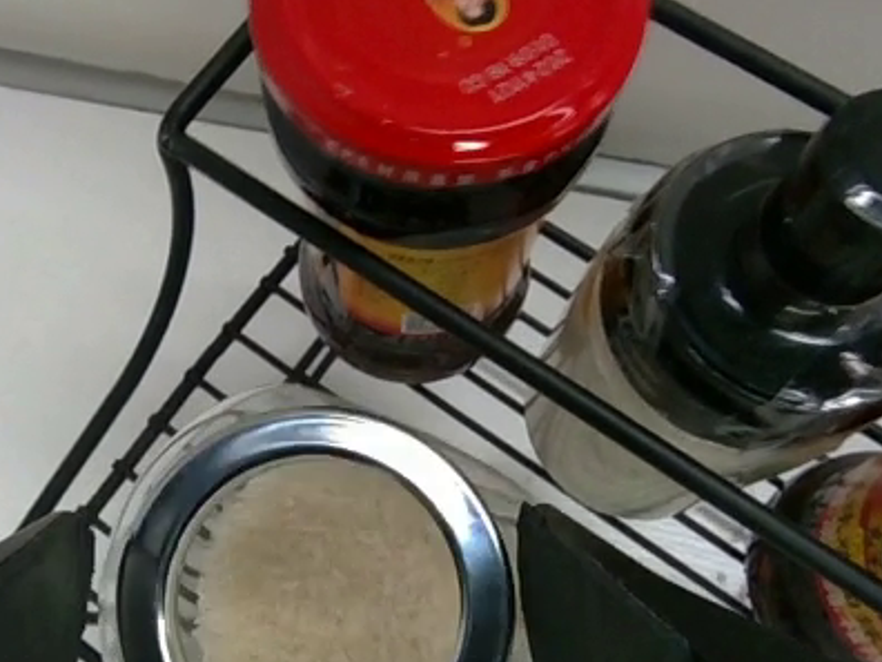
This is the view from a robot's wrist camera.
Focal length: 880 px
[request] How much does the wrist need to advance for the fingertips to be even with the red-lidded jar at x=451, y=21 in millimetres?
[reply] 55 mm
[request] Where's the black-capped bottle at x=778, y=295 relative to the claw, left or right?
[reply] right
[request] Need the left-right offset of the red-lidded jar at x=451, y=21 wrt the fingertips. In millimetres, please.
[reply] 24 mm to the right
[request] In the approach direction, what's the distance between the fingertips and the black-capped bottle at x=778, y=295 in millimetres?
[reply] 25 mm
[request] depth of the grey-lidded jar at x=308, y=589
In millimetres, please.
[reply] 151 mm
